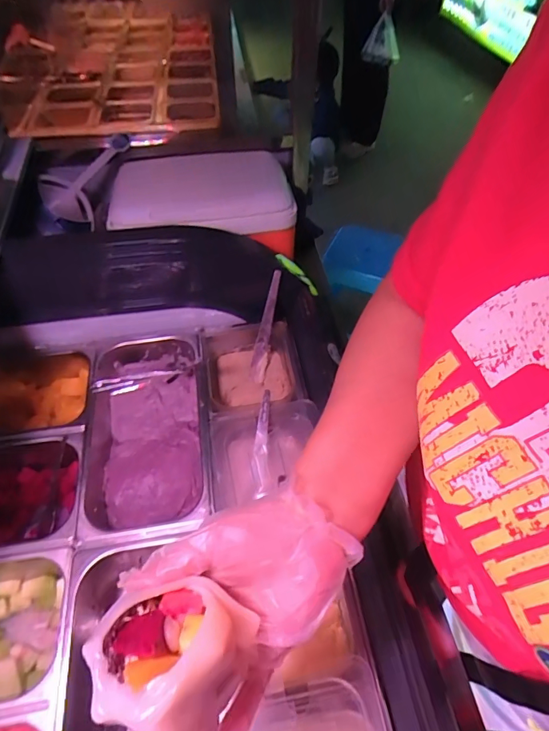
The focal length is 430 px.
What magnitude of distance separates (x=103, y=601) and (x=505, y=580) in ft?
1.626

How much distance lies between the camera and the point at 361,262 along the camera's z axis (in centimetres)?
164.1

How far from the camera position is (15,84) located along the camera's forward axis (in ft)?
3.522

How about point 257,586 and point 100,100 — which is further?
point 100,100

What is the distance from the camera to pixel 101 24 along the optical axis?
1332 millimetres

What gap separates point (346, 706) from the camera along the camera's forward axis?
1.438 ft

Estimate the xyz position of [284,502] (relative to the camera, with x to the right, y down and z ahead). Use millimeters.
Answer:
(7, 93, 289)

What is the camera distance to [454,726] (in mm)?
478

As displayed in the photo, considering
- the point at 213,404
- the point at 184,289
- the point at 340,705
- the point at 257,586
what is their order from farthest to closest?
the point at 184,289 > the point at 213,404 > the point at 340,705 > the point at 257,586

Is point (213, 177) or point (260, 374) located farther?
point (213, 177)

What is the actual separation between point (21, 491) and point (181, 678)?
523mm

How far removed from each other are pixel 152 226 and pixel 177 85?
3.382ft

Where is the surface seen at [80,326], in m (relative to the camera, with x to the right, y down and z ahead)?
(-0.313, -0.063, 0.694)

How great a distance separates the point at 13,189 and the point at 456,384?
705mm

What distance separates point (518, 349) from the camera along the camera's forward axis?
242 mm

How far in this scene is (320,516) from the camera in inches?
11.11

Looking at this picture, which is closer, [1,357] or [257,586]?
[257,586]

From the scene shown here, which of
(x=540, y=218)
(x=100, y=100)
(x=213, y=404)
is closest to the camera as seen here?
(x=540, y=218)

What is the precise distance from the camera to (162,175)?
32.38 inches

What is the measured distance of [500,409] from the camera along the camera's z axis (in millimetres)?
255

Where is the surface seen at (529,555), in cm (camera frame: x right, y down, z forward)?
(14.5, 10.8, 24.1)

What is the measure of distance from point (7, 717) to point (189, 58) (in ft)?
6.147

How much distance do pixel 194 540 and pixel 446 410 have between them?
184 mm
